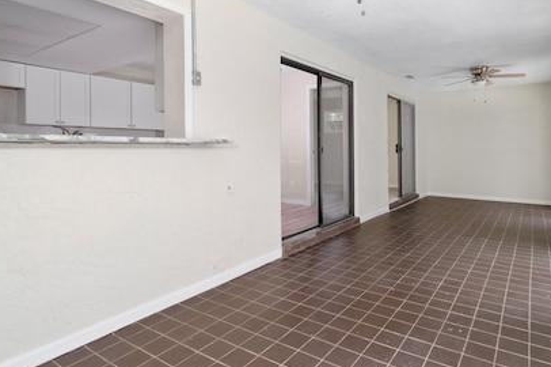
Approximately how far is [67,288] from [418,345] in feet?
7.02

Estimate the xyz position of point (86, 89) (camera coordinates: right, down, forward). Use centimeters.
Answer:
(-263, -135, 504)

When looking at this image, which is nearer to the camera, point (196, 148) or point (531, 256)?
point (196, 148)

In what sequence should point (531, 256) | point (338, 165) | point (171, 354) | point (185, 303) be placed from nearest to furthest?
point (171, 354) → point (185, 303) → point (531, 256) → point (338, 165)

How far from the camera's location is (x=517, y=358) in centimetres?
189

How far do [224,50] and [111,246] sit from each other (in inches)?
71.5

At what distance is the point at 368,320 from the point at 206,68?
7.62ft

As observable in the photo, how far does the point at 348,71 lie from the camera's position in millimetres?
4830

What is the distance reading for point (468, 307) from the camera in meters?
2.48

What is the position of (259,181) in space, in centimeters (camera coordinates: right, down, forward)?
(-14, -3, 353)

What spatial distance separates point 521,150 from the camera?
22.1ft

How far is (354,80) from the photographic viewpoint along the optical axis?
16.5ft

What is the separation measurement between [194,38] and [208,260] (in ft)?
6.06

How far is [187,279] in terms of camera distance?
293 cm

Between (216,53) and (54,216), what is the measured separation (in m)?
1.72

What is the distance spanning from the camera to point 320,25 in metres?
3.68

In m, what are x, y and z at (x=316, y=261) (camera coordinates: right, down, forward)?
(0.46, 0.81, 3.68)

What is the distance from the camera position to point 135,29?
11.5 feet

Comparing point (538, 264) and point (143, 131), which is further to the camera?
point (143, 131)

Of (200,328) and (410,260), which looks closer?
(200,328)

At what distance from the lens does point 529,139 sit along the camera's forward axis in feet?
21.7

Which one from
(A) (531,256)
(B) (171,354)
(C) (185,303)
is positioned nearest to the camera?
(B) (171,354)

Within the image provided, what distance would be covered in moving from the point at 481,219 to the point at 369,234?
2.18 m
